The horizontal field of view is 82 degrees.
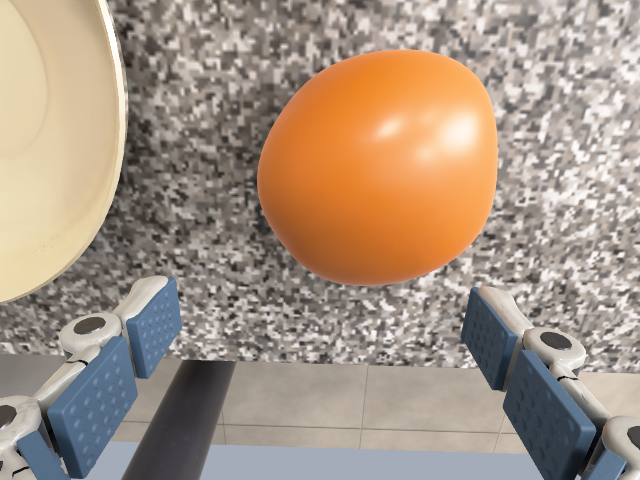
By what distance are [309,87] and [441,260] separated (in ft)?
0.326

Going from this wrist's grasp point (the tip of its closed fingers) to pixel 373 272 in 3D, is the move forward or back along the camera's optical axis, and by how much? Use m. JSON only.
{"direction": "forward", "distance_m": 0.035}

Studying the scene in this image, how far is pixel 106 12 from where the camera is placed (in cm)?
15.0

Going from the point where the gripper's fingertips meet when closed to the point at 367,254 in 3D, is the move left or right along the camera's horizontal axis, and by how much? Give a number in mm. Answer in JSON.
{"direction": "right", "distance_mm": 20}

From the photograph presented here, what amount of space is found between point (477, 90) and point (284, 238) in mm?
105

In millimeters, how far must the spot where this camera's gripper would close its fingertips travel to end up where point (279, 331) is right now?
162

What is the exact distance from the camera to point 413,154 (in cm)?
13.7

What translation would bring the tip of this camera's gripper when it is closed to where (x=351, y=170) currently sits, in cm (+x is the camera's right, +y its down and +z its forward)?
(1.1, -5.1, 0.0)

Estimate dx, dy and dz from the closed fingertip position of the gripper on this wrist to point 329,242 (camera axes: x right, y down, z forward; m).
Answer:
(0.003, -0.024, 0.022)

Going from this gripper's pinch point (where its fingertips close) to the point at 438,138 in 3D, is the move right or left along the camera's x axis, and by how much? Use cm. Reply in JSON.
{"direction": "right", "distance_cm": 4.4}

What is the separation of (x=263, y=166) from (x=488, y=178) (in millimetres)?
99

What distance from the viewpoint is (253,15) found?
20.6cm

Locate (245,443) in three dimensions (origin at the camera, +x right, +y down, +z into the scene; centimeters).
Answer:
(-33.2, 90.7, 163.7)

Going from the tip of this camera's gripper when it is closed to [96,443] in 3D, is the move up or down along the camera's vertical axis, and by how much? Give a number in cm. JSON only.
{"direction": "down", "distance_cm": 2.5}

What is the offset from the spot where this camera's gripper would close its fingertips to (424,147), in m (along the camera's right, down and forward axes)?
(0.038, -0.059, -0.001)

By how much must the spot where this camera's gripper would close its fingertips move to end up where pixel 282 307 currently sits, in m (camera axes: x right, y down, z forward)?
(-0.029, 0.027, 0.143)

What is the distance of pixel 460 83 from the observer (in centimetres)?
14.6

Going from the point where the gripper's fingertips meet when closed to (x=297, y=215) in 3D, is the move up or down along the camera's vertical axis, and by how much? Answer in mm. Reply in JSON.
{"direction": "up", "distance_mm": 35}

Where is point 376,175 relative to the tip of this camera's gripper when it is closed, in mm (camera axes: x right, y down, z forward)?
(20, -49, 0)

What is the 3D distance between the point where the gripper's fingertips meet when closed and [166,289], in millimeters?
55
